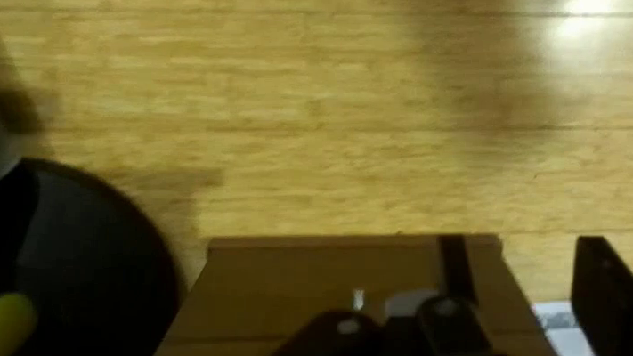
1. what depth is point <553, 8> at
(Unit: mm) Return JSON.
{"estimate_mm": 762}
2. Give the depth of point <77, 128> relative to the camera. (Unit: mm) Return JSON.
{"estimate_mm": 826}
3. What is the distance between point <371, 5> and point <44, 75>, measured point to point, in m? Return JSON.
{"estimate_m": 0.388}
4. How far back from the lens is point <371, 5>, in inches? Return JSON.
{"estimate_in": 30.4}
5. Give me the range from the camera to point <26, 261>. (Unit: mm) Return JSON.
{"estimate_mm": 814}
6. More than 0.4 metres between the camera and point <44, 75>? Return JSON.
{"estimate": true}
